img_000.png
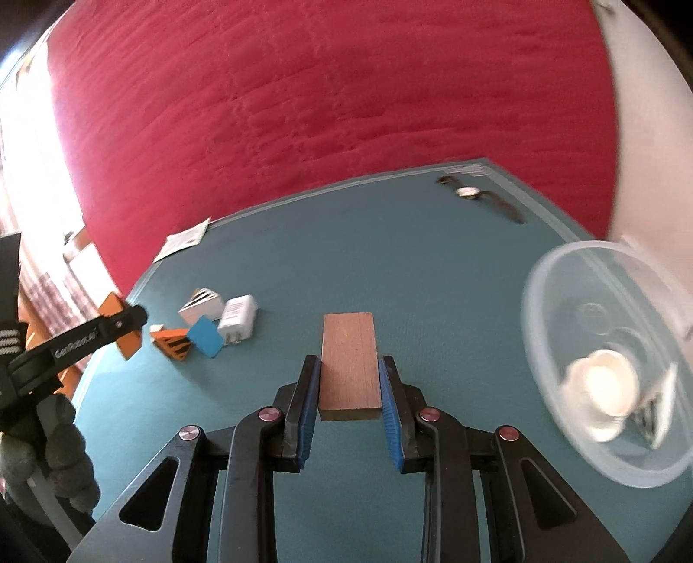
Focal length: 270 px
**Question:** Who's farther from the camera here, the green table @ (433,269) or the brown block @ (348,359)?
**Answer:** It would be the green table.

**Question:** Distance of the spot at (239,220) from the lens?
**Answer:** Close to 50.7 centimetres.

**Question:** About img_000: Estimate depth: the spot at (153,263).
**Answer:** Around 49.7 centimetres.

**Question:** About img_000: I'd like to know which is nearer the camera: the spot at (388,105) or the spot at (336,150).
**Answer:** That would be the spot at (388,105).

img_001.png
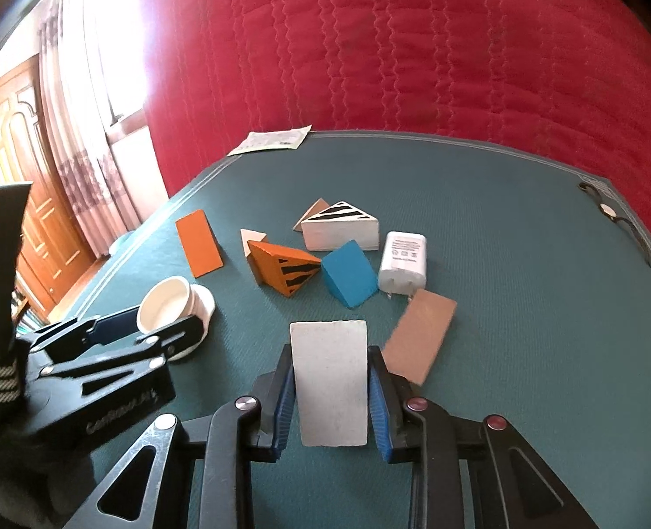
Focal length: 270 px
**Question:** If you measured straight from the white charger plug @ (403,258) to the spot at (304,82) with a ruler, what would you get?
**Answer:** 46.4 centimetres or so.

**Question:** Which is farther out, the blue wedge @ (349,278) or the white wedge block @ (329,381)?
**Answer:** The blue wedge is the more distant one.

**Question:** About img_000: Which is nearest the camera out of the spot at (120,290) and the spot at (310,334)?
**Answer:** The spot at (310,334) is closer.

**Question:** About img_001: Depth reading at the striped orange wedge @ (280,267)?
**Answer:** 17.2 centimetres or so.

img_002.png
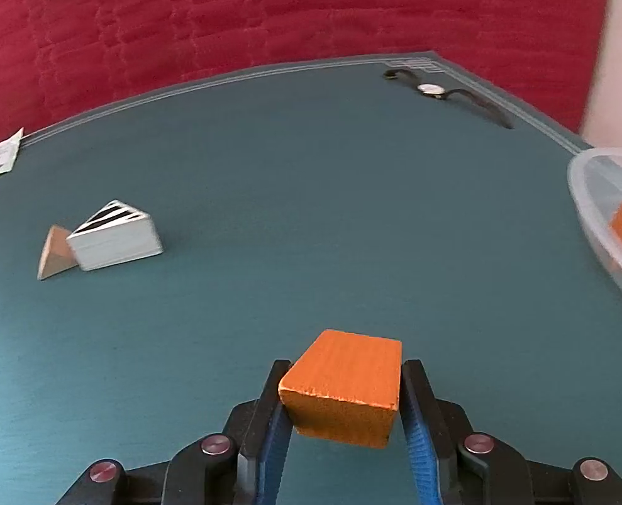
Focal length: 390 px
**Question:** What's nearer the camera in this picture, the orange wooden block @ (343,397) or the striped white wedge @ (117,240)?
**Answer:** The orange wooden block, I think.

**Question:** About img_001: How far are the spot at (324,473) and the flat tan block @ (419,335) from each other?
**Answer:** I get 8.9 centimetres.

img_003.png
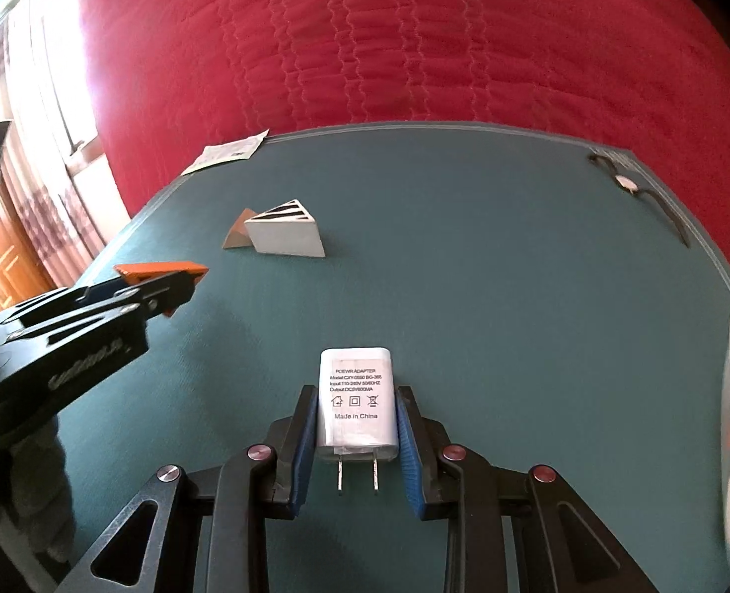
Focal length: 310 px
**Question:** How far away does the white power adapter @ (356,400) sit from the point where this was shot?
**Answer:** That's 10.7 centimetres.

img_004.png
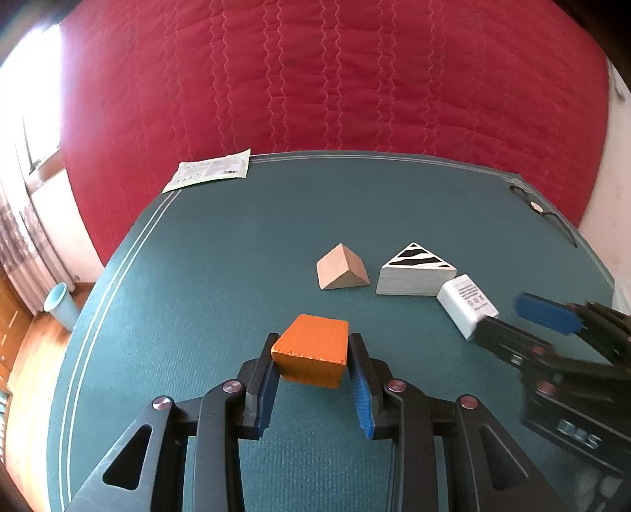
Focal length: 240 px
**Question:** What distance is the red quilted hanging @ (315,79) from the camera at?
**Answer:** 32.4 centimetres or so.

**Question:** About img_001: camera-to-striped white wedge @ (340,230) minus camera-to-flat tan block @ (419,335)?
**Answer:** Around 6.5 centimetres deeper.

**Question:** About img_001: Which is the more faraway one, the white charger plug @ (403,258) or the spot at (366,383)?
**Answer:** My answer is the white charger plug @ (403,258).

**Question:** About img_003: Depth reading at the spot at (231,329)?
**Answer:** The camera is 17.3 centimetres from the spot at (231,329).

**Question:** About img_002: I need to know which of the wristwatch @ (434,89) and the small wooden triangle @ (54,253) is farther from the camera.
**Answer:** Looks like the wristwatch.

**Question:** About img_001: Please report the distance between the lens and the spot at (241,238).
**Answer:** Around 25.3 centimetres.

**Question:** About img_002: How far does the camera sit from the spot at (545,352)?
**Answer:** 16.8 centimetres, roughly.

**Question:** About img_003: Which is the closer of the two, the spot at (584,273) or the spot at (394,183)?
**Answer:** The spot at (584,273) is in front.

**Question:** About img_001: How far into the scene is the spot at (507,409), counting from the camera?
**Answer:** 10.7 centimetres or so.

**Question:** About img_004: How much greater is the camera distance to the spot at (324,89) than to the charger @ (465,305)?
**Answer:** Estimated 19.5 centimetres.

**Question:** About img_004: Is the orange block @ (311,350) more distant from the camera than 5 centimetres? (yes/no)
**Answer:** yes

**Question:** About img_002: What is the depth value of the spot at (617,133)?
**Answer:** Depth: 68.9 centimetres.

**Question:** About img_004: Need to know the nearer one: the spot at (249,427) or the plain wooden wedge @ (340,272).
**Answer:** The spot at (249,427) is nearer.

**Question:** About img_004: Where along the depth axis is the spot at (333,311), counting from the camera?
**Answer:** About 17.1 centimetres.

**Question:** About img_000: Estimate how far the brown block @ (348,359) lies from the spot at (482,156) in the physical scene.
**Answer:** Just about 55.3 centimetres.

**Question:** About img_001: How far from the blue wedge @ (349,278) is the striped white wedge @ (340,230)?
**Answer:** About 4.4 centimetres apart.

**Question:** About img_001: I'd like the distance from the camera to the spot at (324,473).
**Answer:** 10.2 centimetres, roughly.

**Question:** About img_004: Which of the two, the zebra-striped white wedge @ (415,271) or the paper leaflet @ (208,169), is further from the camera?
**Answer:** That's the paper leaflet.

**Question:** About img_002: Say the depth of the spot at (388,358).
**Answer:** 11.4 centimetres from the camera.

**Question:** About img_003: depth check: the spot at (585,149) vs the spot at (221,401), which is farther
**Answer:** The spot at (585,149) is more distant.

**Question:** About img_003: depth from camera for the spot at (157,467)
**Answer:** It's about 11.2 centimetres away.

